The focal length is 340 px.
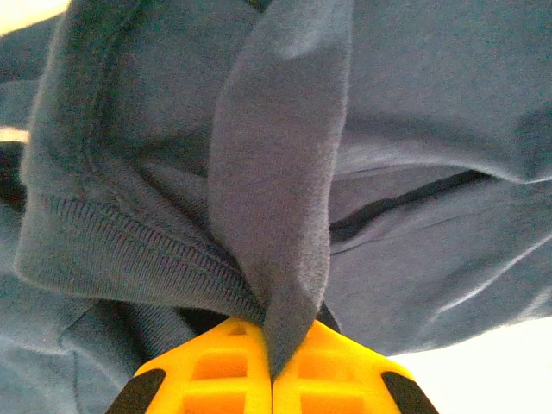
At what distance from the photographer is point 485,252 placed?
0.184 metres

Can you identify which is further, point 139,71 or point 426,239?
point 426,239

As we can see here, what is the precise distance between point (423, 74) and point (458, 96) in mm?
19

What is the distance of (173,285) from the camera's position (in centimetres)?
9.8

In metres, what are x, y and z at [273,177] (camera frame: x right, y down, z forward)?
(0.001, -0.010, 0.102)

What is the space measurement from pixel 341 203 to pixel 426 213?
0.137 ft

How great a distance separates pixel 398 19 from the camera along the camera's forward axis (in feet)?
0.442

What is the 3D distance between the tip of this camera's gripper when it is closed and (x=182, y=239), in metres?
0.038

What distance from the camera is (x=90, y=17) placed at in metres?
0.105

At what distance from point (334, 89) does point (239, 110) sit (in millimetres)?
33

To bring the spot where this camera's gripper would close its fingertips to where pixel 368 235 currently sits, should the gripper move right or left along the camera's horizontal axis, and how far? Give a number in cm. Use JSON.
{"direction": "right", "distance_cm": 4.8}

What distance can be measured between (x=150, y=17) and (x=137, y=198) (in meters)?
0.065

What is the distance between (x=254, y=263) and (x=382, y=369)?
4.3 centimetres

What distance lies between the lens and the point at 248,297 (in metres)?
0.093

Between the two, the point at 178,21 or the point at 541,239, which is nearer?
the point at 178,21

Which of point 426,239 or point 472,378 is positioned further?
point 472,378

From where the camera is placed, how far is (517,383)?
0.766 feet

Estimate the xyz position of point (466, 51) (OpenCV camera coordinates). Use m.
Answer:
(0.082, -0.067, 0.141)

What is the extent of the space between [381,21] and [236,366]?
135 millimetres

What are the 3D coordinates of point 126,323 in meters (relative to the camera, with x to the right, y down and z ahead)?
(-0.053, 0.042, 0.123)

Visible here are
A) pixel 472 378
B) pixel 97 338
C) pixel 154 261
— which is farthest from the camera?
pixel 472 378

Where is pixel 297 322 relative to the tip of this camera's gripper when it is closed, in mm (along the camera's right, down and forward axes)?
(5, -9, -17)

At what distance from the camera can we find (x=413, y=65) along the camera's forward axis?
0.463 ft

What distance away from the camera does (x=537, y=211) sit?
17.4cm

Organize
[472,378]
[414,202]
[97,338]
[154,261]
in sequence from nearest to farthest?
[154,261]
[97,338]
[414,202]
[472,378]

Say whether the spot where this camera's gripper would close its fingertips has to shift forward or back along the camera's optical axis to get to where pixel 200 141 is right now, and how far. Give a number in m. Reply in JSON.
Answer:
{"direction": "forward", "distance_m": 0.033}

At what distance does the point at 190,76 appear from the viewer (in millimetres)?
125
